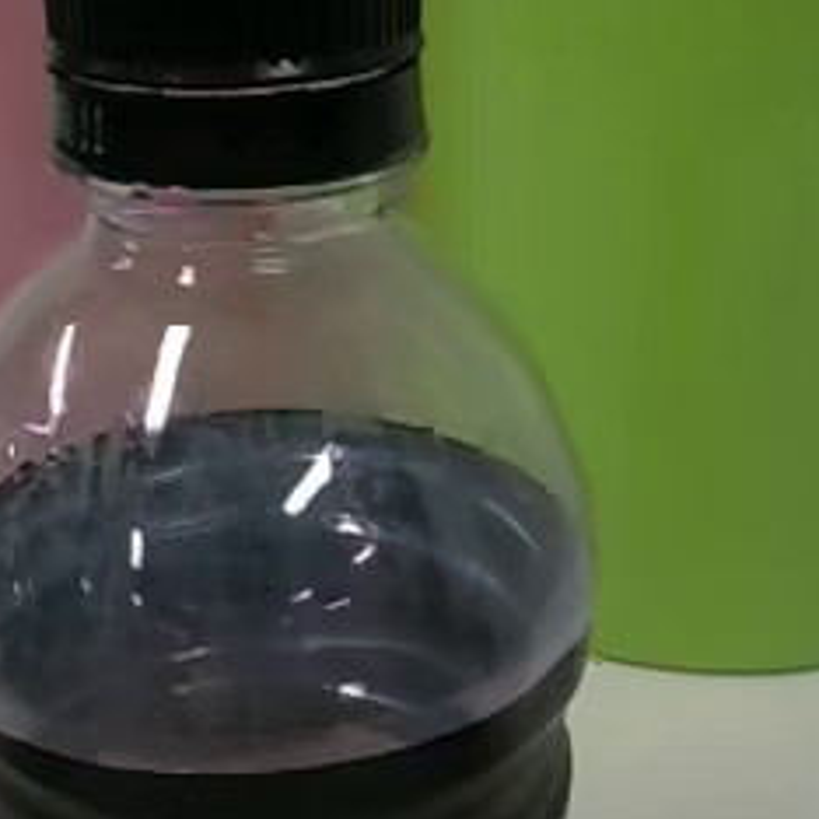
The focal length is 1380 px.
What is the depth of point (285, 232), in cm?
11.0
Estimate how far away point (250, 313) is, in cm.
11.3
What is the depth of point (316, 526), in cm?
11.4
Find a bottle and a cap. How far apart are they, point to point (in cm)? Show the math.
Bottle: at (250, 631), depth ≈ 11.4 cm
Cap: at (169, 19), depth ≈ 10.0 cm
Difference in the image plane ≈ 4.5 cm
Depth difference = 11.4 - 10.0 = 1.4 cm
Straight-line distance = sqrt(difference in the image plane^2 + depth difference^2) = sqrt(4.5^2 + 1.4^2) = 4.7 cm
